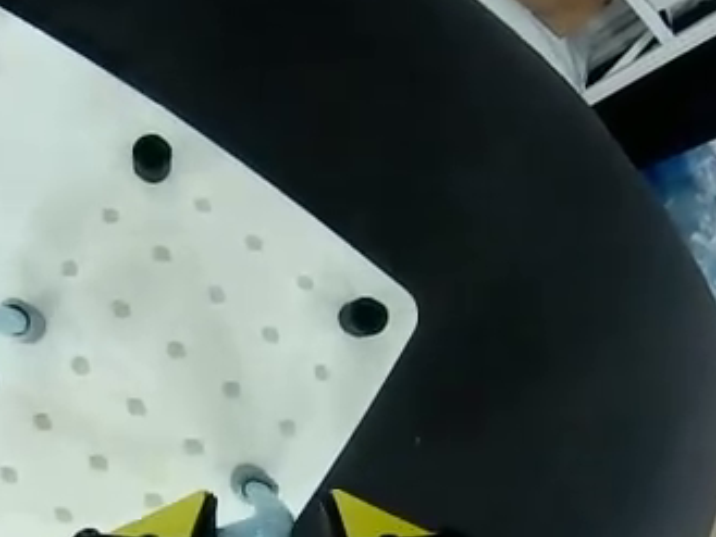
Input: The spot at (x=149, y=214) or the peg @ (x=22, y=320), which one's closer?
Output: peg @ (x=22, y=320)
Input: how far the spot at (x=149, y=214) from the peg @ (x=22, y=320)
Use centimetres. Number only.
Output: 4.9
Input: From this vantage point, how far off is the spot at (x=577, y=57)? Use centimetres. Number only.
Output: 139.4
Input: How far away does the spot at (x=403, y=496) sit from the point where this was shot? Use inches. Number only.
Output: 5.8
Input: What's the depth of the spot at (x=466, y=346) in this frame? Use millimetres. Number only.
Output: 171
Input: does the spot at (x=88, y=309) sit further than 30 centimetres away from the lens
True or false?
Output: False.
